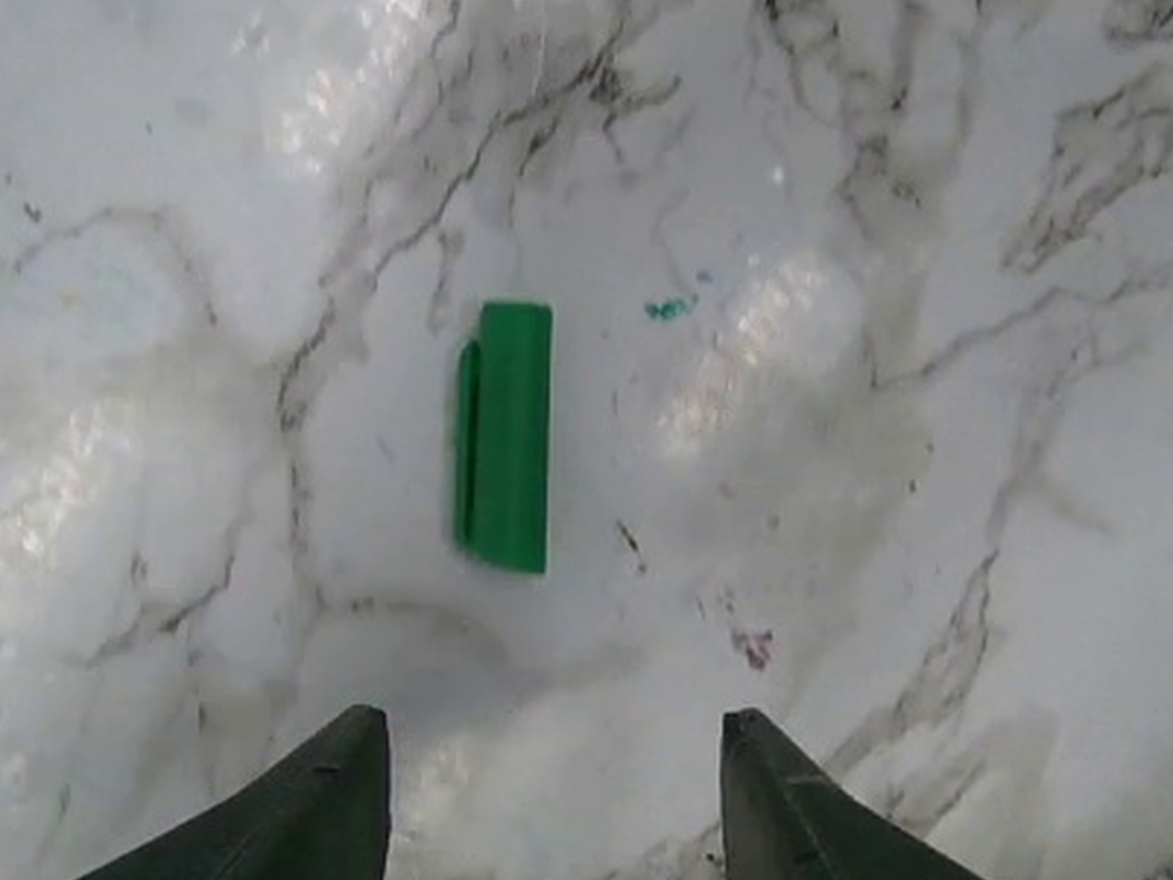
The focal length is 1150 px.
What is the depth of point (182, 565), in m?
0.179
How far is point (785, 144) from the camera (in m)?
0.185
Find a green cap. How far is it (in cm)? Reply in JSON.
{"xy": [501, 425], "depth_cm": 17.7}
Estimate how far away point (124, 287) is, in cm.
16.8
